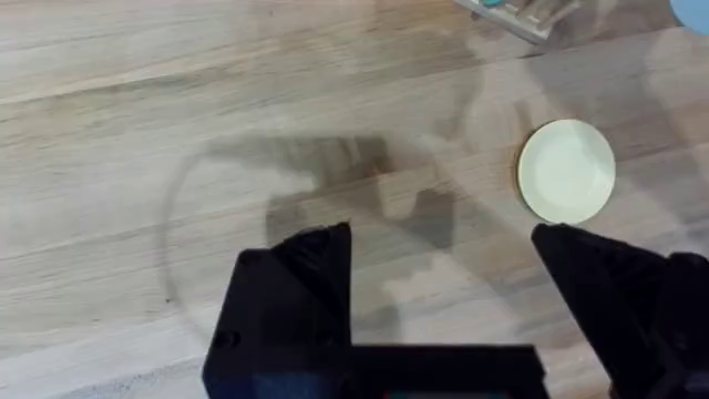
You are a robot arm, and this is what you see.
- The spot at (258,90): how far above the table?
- 0 mm
